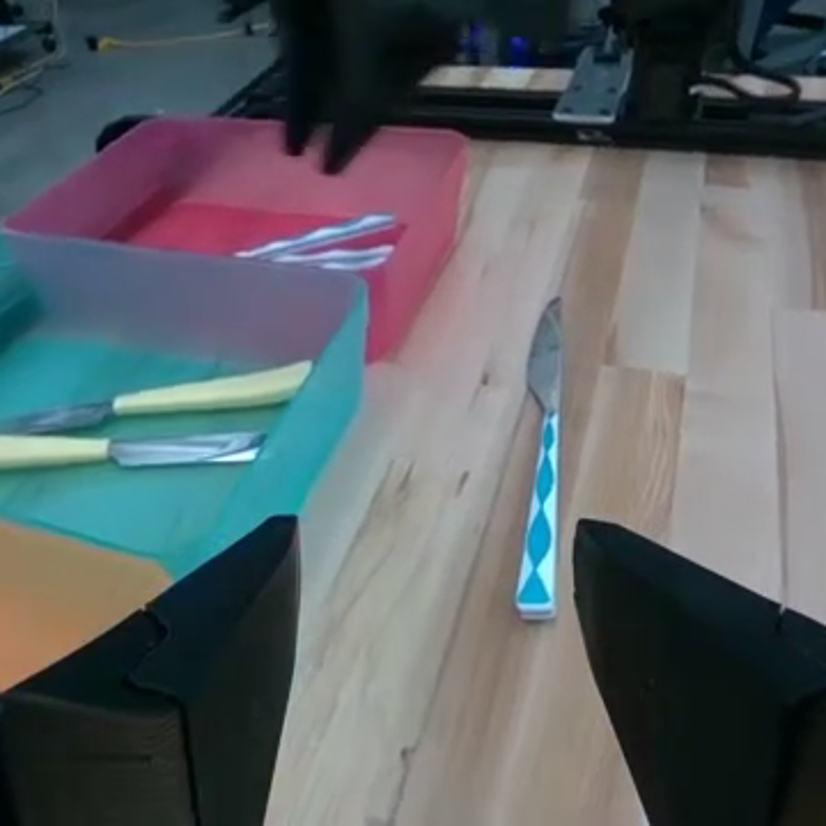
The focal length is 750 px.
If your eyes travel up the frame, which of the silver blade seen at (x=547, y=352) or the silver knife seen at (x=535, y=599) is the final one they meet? the silver blade
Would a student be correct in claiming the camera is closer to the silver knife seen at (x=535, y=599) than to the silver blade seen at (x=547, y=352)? yes
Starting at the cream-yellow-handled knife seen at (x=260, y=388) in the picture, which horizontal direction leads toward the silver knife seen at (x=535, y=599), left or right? right
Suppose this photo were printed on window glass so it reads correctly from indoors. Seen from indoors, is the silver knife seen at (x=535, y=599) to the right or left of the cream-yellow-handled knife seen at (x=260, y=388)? right
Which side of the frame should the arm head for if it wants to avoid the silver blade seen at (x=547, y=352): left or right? left
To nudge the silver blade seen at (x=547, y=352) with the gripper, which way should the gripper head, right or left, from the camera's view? right
